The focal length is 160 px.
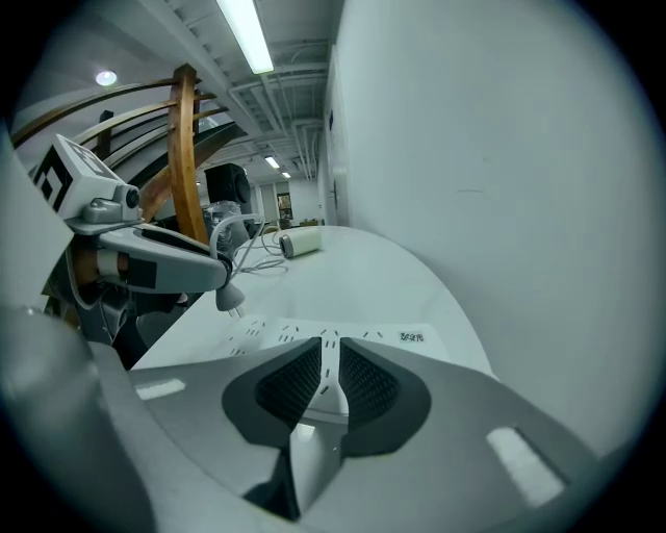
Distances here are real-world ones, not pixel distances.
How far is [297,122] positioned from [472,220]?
266.3 centimetres

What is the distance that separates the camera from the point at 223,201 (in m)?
1.420

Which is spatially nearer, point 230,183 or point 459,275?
point 459,275

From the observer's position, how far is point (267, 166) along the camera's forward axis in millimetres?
3226

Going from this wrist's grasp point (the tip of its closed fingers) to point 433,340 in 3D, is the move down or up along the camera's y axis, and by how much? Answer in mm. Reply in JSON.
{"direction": "down", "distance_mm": 19}

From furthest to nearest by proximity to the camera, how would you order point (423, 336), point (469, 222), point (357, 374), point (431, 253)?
point (431, 253) → point (469, 222) → point (423, 336) → point (357, 374)

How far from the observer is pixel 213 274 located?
0.104 m

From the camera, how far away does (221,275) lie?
0.111 m

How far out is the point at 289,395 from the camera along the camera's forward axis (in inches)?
2.91

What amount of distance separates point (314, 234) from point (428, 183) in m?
0.325

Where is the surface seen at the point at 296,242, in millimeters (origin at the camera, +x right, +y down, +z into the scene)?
(-99, -60, 432)

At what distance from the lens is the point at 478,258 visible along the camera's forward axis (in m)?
0.201

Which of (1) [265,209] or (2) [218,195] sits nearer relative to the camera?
(2) [218,195]

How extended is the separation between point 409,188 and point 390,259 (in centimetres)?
19.5

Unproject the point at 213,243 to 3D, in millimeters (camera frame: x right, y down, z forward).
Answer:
(-104, -18, 121)

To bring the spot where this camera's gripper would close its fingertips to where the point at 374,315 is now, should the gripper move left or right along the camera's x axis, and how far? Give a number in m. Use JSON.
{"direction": "right", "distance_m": 0.066}

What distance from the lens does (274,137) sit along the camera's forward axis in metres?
2.358

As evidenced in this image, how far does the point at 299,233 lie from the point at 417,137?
39.3cm

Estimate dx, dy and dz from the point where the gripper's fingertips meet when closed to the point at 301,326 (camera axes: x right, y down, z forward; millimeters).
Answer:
(-26, 16, 59)

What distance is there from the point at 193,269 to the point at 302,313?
0.536ft

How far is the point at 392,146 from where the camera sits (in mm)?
394

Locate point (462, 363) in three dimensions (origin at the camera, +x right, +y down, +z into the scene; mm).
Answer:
(135, 103, 119)

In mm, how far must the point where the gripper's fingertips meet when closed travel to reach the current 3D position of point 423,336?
99

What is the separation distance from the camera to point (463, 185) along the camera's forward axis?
8.08 inches

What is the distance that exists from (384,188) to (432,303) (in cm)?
44.1

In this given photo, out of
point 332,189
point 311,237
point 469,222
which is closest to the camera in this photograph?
point 469,222

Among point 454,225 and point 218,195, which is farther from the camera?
point 218,195
